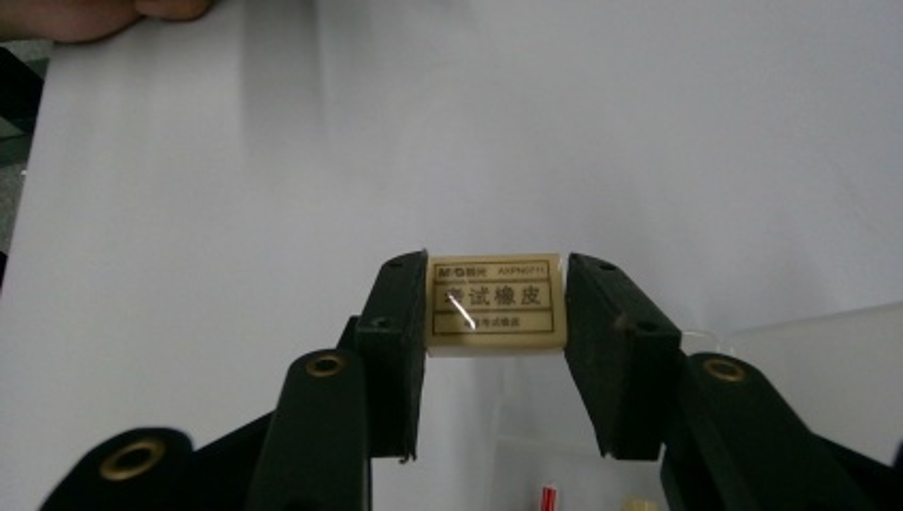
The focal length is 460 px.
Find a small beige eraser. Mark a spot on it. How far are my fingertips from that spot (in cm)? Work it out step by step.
Where the fingertips would meet: at (487, 282), depth ≈ 11.2 cm
Small beige eraser: at (493, 292), depth ≈ 9.0 cm
Ahead = object depth − fingertip depth = 9.0 − 11.2 = -2.2 cm
Right of the fingertips ≈ -0.1 cm
Down from the fingertips ≈ 0.1 cm
Straight-line distance = √(ahead² + right² + down²) = √((-2.2)² + (-0.1)² + 0.1²) = 2.2 cm
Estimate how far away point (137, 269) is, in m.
0.194
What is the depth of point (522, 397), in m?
0.167
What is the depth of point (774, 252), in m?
0.186
